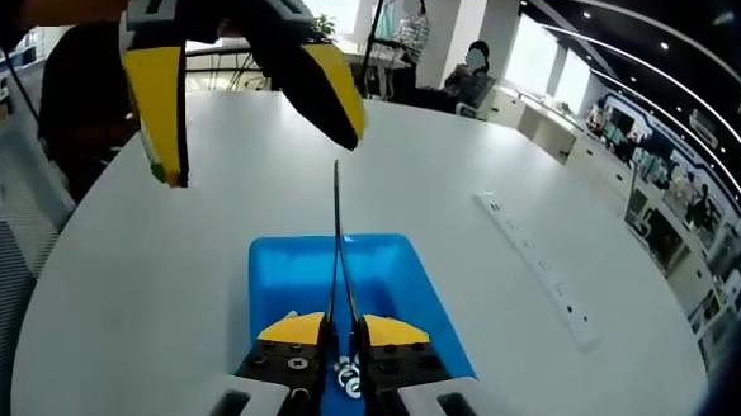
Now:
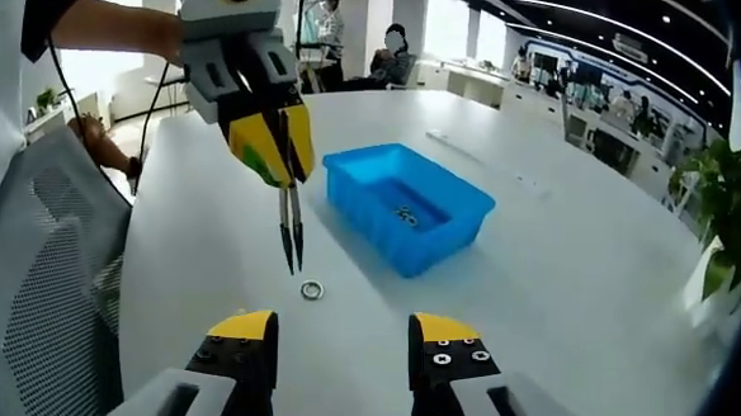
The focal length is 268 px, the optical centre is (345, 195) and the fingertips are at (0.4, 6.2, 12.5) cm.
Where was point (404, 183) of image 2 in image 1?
[389, 292]
